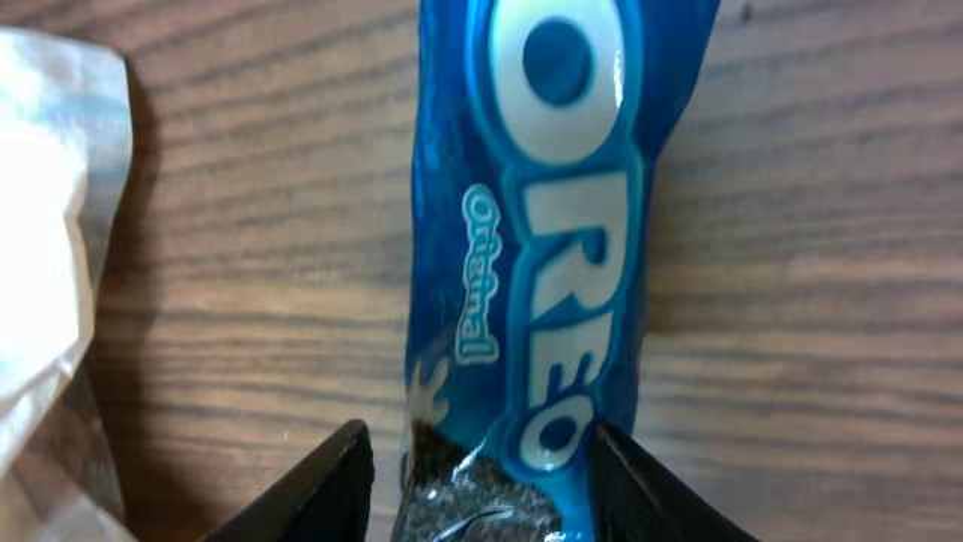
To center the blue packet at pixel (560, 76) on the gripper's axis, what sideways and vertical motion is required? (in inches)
right by 0.5, then up by 2.6
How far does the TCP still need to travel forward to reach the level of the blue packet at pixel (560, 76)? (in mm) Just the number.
5
